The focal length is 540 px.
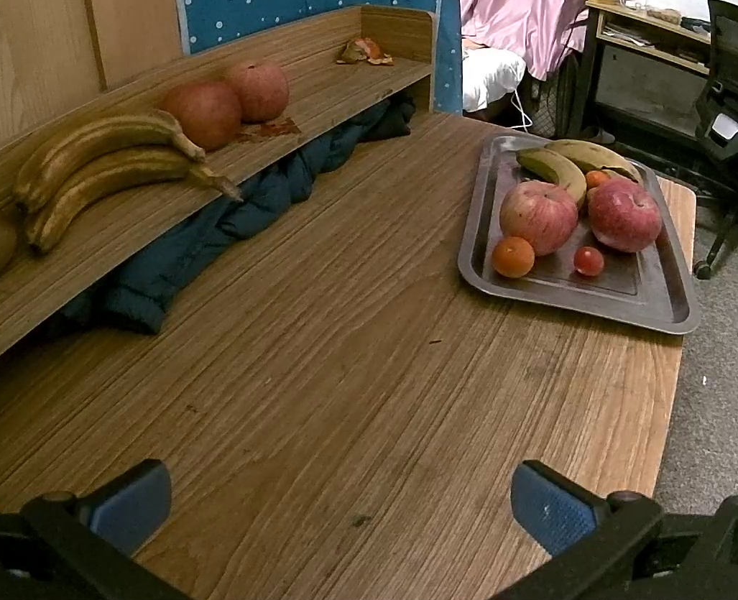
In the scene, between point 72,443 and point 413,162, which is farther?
point 413,162

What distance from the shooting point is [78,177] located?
1.135 feet

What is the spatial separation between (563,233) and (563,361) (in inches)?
4.57

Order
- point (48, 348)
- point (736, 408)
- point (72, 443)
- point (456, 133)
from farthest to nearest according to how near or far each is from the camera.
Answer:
point (736, 408) → point (456, 133) → point (48, 348) → point (72, 443)

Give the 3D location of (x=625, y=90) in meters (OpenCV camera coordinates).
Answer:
(1.281, -1.054, 2.296)

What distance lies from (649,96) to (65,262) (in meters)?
2.694

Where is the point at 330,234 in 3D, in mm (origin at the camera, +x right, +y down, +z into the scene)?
(-33, -57, 458)

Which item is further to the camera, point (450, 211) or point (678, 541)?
point (450, 211)

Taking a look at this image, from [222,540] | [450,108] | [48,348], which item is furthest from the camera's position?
[450,108]

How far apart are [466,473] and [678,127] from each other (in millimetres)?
2627

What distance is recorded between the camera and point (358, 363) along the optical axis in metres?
0.346

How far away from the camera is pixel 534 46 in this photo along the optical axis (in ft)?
6.892

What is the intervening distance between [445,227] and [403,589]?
0.318m

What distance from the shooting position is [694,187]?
2.122 meters

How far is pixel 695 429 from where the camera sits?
3.805ft

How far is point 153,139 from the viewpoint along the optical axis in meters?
0.379

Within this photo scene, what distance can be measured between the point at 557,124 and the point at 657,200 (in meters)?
1.994

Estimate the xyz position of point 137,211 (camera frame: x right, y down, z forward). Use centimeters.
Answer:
(-16.9, -6.7, 36.4)

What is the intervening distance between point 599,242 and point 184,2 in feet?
1.470

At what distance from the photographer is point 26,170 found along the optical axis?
306 millimetres

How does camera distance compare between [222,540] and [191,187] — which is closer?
[222,540]

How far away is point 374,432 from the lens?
12.04 inches

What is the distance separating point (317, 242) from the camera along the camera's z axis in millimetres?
451
